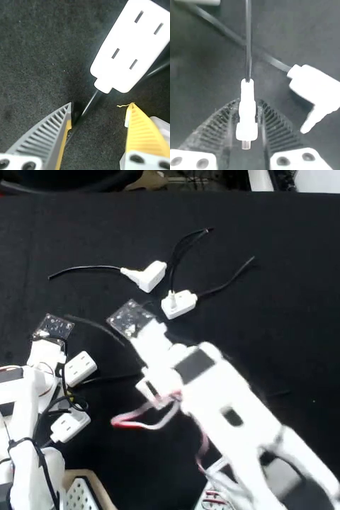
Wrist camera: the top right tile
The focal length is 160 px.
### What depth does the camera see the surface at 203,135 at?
9.0 centimeters

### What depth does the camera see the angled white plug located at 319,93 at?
15.0 centimeters

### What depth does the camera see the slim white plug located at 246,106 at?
12.2 centimeters

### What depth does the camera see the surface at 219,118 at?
10.5 centimeters

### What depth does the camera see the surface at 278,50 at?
16.8 centimeters

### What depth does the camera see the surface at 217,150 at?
8.1 centimeters

